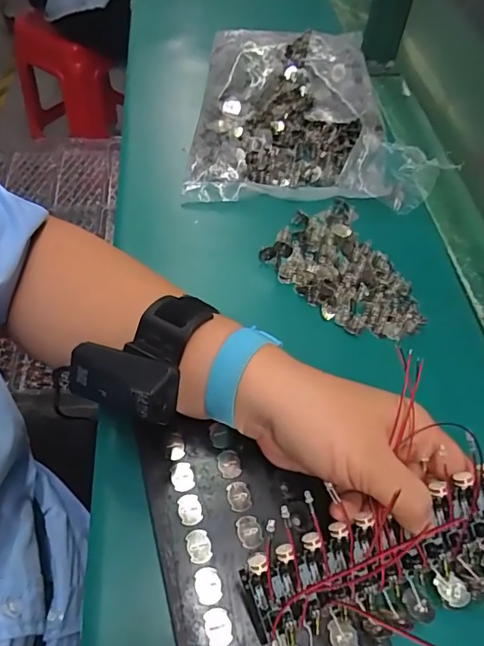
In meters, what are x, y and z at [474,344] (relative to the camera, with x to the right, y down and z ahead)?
(0.228, 0.021, 0.497)

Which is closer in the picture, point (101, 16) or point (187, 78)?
point (187, 78)

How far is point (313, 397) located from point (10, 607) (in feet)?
0.67

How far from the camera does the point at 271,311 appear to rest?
423 millimetres

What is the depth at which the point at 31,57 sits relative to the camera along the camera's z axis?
1.44m

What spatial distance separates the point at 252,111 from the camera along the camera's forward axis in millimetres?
522

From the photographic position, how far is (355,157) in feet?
1.56

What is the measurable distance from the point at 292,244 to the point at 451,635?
303 mm

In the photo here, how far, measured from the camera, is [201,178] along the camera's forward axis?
0.49 m

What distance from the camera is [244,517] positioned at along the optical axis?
0.953 ft

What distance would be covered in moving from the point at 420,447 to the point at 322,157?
1.138ft

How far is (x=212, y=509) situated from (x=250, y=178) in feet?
1.09

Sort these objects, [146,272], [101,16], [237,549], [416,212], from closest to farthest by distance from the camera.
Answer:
[237,549] < [146,272] < [416,212] < [101,16]

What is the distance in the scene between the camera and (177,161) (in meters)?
0.52

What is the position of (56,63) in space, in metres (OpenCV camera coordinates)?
(-0.555, -0.775, 1.414)

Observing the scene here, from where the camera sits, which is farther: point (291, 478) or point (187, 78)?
point (187, 78)

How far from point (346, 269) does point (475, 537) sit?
0.23 meters

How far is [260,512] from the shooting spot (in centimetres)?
29.3

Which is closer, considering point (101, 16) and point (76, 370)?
point (76, 370)

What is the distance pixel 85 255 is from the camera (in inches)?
13.93

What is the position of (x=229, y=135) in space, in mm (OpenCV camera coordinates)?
(-13, -192, 498)

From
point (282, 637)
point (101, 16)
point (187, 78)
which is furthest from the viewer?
point (101, 16)

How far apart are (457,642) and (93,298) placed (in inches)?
12.09
